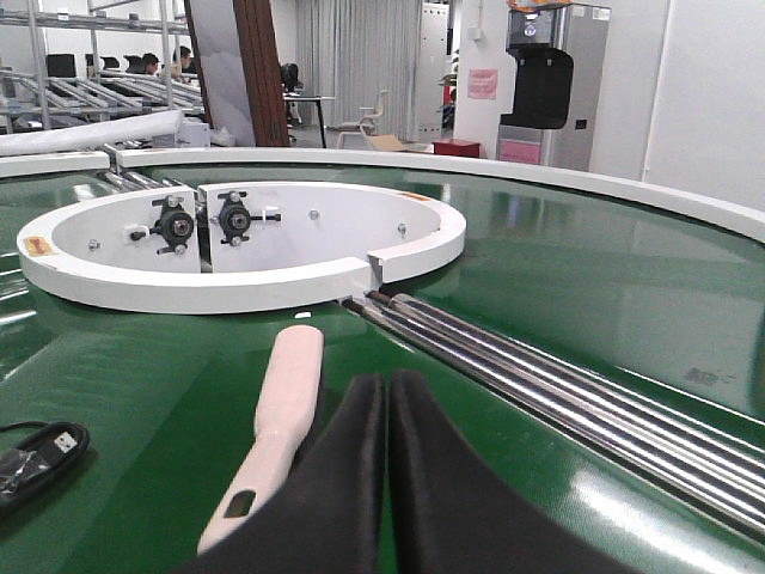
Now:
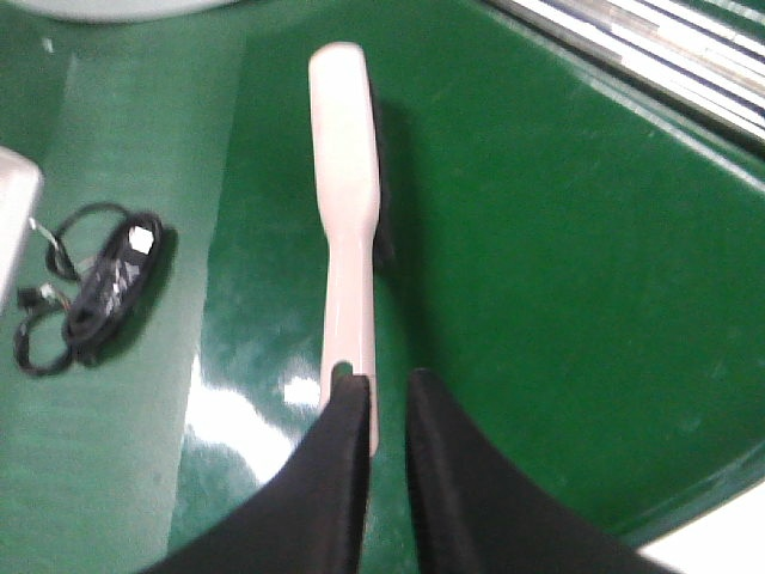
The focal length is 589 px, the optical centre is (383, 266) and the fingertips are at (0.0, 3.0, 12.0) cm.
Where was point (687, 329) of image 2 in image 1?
out of view
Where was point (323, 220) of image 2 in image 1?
[256, 422]
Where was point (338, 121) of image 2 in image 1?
[292, 363]
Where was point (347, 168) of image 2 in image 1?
[291, 392]
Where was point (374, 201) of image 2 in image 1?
[309, 414]
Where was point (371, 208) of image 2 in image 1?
[304, 418]
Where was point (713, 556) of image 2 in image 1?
out of view
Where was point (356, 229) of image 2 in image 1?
[287, 427]
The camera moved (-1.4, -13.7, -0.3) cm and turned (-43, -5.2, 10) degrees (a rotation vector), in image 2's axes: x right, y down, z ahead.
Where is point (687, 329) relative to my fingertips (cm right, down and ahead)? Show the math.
Same point in image 1: out of view, so can't triangulate
Depth ≈ 32.0 cm
Right of the camera = (x - centre x) * depth / focal length = (687 - 383) * 32.0 / 589 = 16.5 cm
Down from the camera = (y - centre y) * depth / focal length = (329 - 266) * 32.0 / 589 = 3.4 cm
Offset = (right, down, depth) - fingertips = (16.5, 3.4, 32.0) - (0.0, 3.0, 12.0) = (16.5, 0.4, 20.0) cm
Between the fingers? no
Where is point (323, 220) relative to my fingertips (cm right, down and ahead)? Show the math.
Same point in image 1: (256, 422)
Lens distortion: small
With the camera's turn undone = (256, 422) rotated by (43, 5.2, -10) degrees = (294, -28)
Disparity in y = -28 - 220 = -248 px
Pixels from centre = -28 - 266 = -294 px
Depth = (focal length * move down - pixels from centre * move ahead) / disparity = (589 * (-13.7) - (-294) * (-0.3)) / (-248) = (-8069.3 - 88.2) / (-248) = -8157.5 / (-248) = 32.9 cm
Right of the camera = (x - centre x) * depth / focal length = (323 - 383) * 32.9 / 589 = -3.4 cm
Down from the camera = (y - centre y) * depth / focal length = (220 - 266) * 32.9 / 589 = -2.6 cm
Offset = (right, down, depth) - fingertips = (-3.4, -2.6, 32.9) - (0.0, 3.0, 12.0) = (-3.4, -5.6, 20.9) cm
Between the fingers? no
